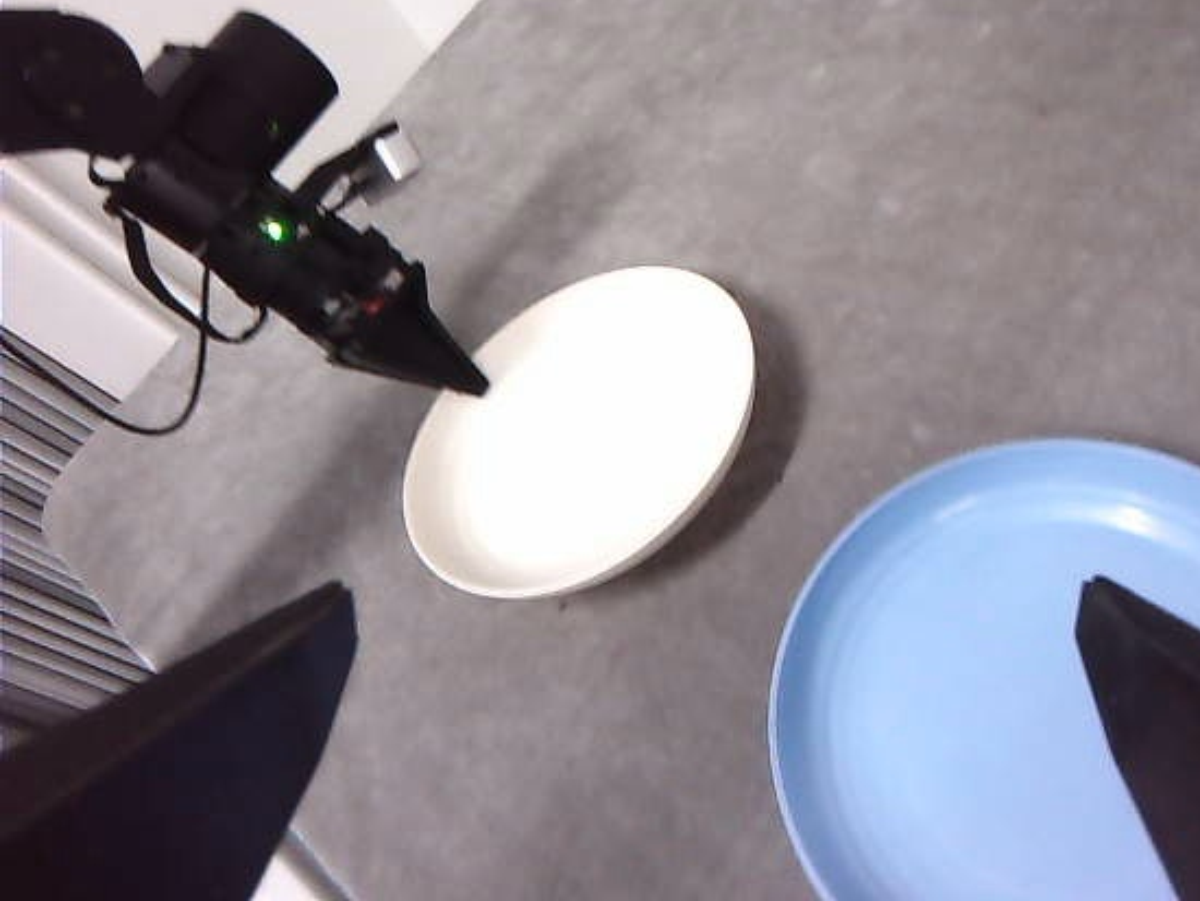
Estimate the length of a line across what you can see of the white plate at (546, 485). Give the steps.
Actual span ≈ 19.0 cm
Edges: (441, 576), (724, 293)
Span in the image = √((724 - 441)² + (576 - 293)²) = 400 px
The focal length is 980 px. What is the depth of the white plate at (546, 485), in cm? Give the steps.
Depth = focal length · actual span / span in the image = 980 · 19.0 / 400 = 46.5 cm
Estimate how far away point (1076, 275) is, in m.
0.447
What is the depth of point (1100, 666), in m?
0.115
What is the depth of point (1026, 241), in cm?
47.1
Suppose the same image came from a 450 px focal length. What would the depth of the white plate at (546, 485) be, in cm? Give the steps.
Depth = focal length · actual span / span in the image = 450 · 19.0 / 400 = 21.4 cm
